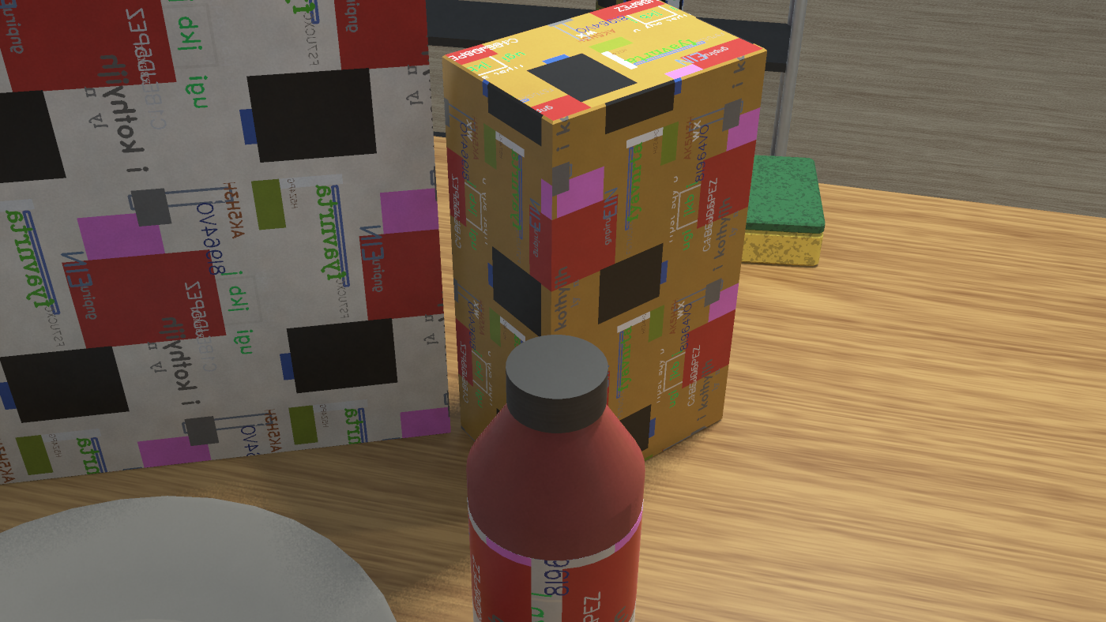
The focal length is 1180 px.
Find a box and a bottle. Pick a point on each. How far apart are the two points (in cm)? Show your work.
Box: at (603, 206), depth ≈ 40.5 cm
Bottle: at (554, 493), depth ≈ 34.4 cm
Gap across the image ≈ 9.1 cm
Depth gap = 40.5 - 34.4 = 6.1 cm
Total distance = √(gap across the image² + depth gap²) = √(9.1² + 6.1²) = 11.0 cm
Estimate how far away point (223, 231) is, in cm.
43.5
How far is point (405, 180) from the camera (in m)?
0.436
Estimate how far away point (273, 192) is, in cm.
42.9
